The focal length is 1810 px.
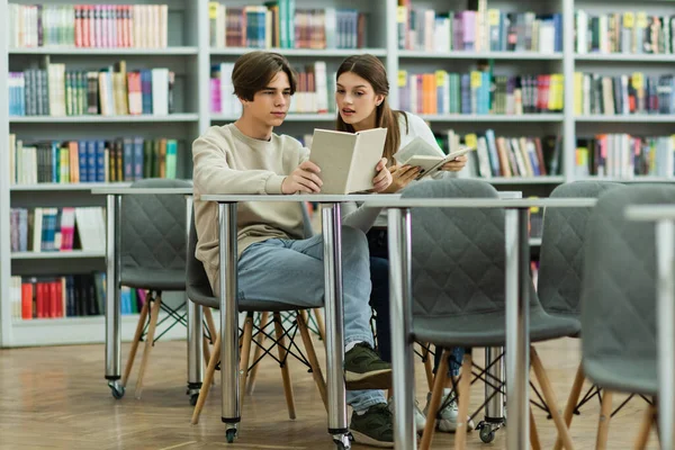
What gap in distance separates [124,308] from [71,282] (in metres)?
0.32

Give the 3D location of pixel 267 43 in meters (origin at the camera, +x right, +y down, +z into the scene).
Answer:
(-0.38, -0.99, 9.82)

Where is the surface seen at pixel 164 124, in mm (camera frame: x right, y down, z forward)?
(-969, -565, 10147)

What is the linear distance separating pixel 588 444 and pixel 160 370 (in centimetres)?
303

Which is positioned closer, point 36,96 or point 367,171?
point 367,171

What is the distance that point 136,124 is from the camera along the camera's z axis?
1010 cm

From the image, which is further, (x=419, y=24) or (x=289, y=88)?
(x=419, y=24)

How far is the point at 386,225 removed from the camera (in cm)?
588

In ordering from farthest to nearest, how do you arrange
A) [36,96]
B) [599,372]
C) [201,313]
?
1. [36,96]
2. [201,313]
3. [599,372]

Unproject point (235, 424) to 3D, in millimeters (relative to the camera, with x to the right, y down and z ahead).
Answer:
(-309, 605, 5485)

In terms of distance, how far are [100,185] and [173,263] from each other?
271 centimetres

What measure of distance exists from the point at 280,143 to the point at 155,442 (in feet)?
3.84

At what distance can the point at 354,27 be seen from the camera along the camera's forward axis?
1004 cm

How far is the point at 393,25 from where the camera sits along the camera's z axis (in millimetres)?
9930

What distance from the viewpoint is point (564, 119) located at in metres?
10.3

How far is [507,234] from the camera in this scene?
3.95m

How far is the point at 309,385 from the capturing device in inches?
287

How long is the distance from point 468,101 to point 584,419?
14.2 feet

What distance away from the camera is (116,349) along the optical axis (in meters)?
6.90

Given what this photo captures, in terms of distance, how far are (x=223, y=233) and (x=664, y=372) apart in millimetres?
2644

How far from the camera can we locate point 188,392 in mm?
6724

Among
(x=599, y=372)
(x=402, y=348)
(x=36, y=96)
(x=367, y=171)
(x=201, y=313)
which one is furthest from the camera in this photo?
(x=36, y=96)

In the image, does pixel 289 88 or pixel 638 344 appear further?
pixel 289 88
